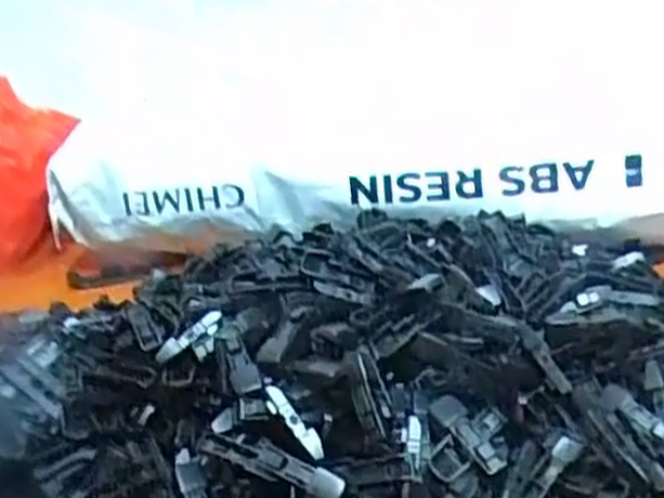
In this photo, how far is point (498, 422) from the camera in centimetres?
47.4

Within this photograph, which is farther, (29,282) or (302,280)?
(29,282)

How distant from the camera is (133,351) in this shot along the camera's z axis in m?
0.55

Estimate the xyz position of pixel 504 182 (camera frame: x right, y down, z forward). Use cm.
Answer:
(15.0, -5.8, 75.4)

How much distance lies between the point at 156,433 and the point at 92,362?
6.9 centimetres

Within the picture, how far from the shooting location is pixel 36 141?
34.44 inches

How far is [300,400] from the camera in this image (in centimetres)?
48.5

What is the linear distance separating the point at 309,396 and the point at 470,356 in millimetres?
104

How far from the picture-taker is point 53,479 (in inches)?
20.28

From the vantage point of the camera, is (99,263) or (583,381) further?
(99,263)

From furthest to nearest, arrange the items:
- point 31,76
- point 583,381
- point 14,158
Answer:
1. point 31,76
2. point 14,158
3. point 583,381

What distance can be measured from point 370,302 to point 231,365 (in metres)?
0.10

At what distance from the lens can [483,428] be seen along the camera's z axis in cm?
47.4

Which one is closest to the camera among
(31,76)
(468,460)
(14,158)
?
(468,460)

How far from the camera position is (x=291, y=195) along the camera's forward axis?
31.01 inches

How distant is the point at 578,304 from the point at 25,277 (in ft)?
1.90

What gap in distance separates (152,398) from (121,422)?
0.02 m

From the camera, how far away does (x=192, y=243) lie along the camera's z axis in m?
0.83

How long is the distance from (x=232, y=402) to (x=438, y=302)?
0.14m

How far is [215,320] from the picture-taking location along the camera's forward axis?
54.0cm

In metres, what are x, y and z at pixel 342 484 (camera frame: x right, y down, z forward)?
(0.006, 0.124, 0.456)

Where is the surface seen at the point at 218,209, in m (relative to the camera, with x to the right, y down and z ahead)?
(-0.104, -0.036, 0.800)

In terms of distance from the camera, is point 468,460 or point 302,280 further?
point 302,280
